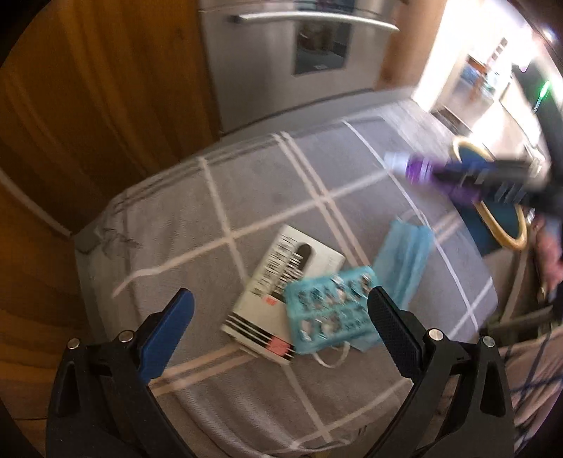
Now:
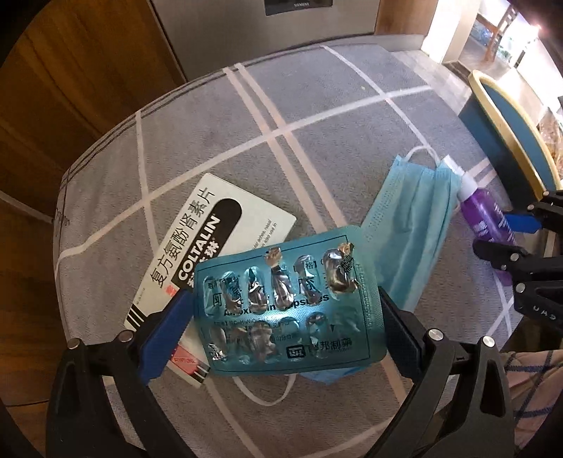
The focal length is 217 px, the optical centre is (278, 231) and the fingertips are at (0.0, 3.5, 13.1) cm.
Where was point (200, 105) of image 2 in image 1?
[263, 167]
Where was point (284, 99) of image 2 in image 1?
[324, 171]
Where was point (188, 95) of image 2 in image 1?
[250, 156]
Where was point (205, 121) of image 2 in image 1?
[270, 182]
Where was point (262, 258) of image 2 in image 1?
[330, 280]
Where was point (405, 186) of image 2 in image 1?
[401, 238]
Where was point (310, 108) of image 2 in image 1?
[341, 179]
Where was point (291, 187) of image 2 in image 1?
[335, 238]
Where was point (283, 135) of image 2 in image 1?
[326, 200]
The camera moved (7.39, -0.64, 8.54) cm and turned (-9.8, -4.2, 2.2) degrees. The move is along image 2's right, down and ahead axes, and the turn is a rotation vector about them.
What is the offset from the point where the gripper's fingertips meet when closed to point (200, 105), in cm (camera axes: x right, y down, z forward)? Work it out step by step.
In image 1: (263, 167)
Lens distortion: too large to triangulate
Estimated depth ≈ 18.2 cm
Right of the camera ≈ -7.9 cm
Down from the camera ≈ -12.8 cm
From the fingertips = (right, down, depth) - fingertips = (-7.9, -12.8, 18.2) - (0.0, 3.5, 13.1) = (-7.9, -16.3, 5.1) cm
If I closed now, would that point be between the fingertips? no
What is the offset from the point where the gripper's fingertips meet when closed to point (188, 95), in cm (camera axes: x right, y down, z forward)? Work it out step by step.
In image 1: (250, 156)
Lens distortion: too large to triangulate
Estimated depth ≈ 18.8 cm
Right of the camera ≈ -9.9 cm
Down from the camera ≈ -14.9 cm
From the fingertips = (right, down, depth) - fingertips = (-9.9, -14.9, 18.8) - (0.0, 3.5, 13.1) = (-9.9, -18.4, 5.7) cm
If I closed now, would that point be between the fingertips? no
